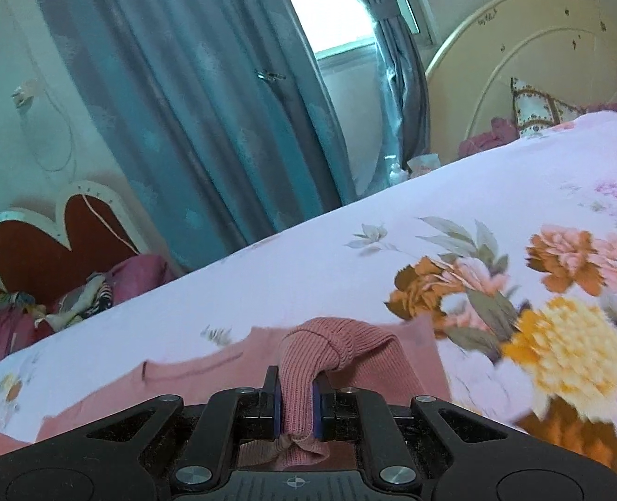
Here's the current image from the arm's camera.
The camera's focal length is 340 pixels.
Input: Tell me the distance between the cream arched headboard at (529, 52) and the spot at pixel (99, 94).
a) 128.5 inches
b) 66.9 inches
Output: b) 66.9 inches
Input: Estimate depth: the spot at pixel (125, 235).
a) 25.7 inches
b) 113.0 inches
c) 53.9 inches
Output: c) 53.9 inches
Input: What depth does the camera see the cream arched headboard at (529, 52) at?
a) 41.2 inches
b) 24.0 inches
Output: a) 41.2 inches
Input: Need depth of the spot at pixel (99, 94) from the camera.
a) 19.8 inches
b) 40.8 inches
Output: b) 40.8 inches
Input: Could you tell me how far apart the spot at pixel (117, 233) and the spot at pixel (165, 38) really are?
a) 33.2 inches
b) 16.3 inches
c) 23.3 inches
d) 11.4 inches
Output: a) 33.2 inches
